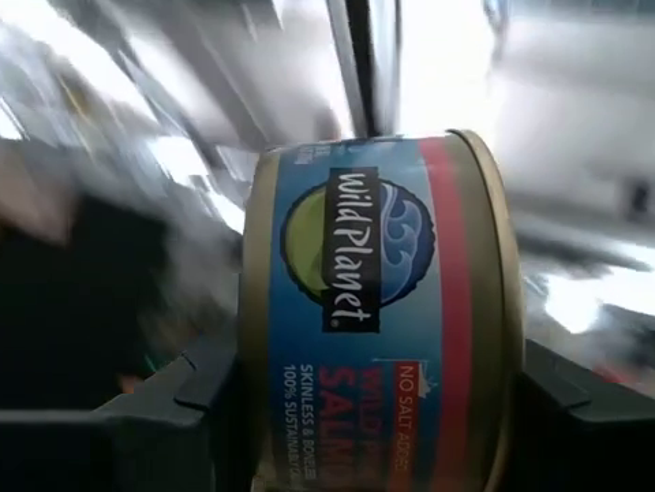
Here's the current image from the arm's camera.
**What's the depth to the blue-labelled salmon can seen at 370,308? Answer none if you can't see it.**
6.9 centimetres

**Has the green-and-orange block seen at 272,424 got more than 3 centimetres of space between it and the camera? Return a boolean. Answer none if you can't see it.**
none

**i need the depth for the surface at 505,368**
7.0 centimetres

